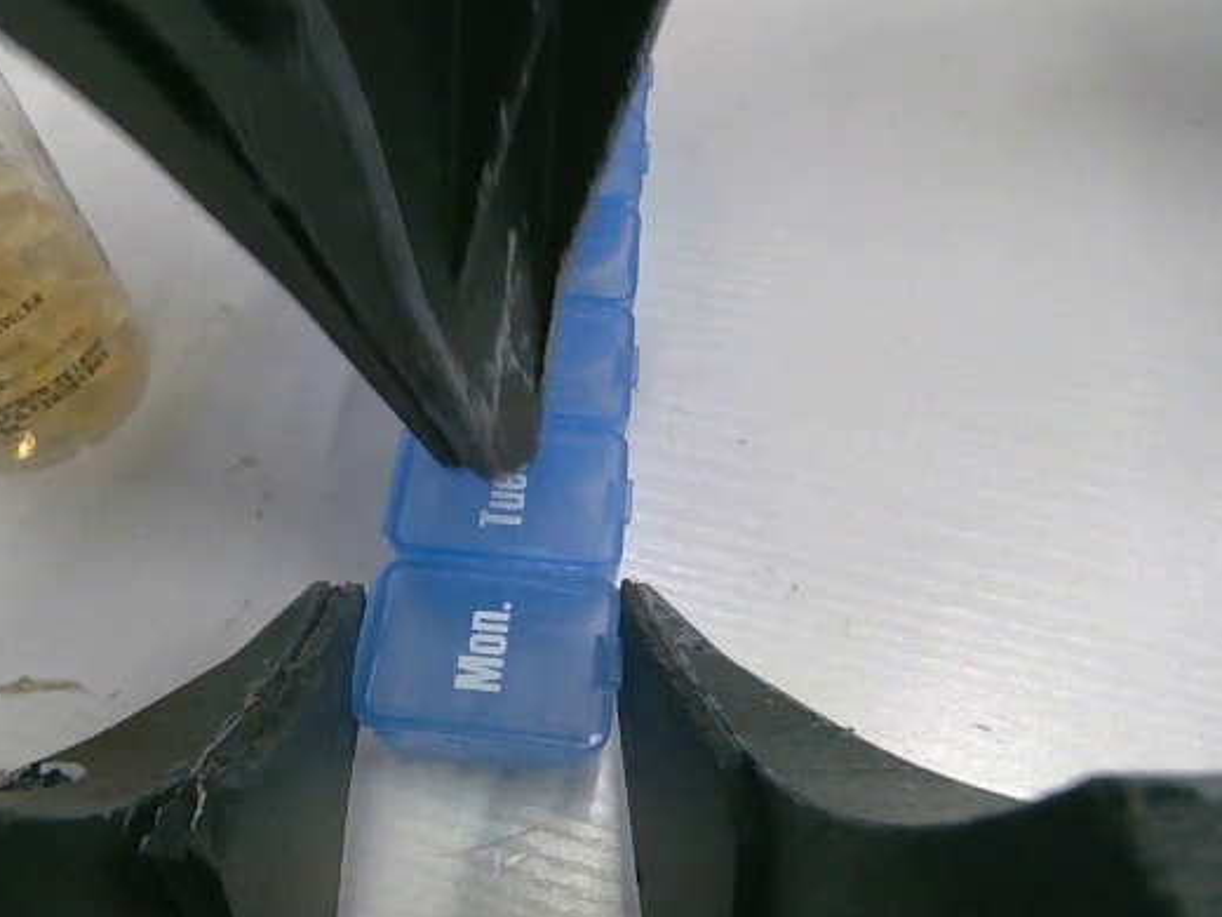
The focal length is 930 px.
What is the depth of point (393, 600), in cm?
14.6
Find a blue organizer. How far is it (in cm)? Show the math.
Location: (485, 664)
Endpoints: (480, 760), (495, 572)
Span in pixels = sqrt((495 - 480)**2 + (760 - 572)**2) = 189 px
Real span ~ 2.9 cm
Depth = focal length * real span / span in pixels = 930 * 2.9 / 189 = 14.3 cm
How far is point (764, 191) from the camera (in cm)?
22.0
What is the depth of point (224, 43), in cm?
7.2
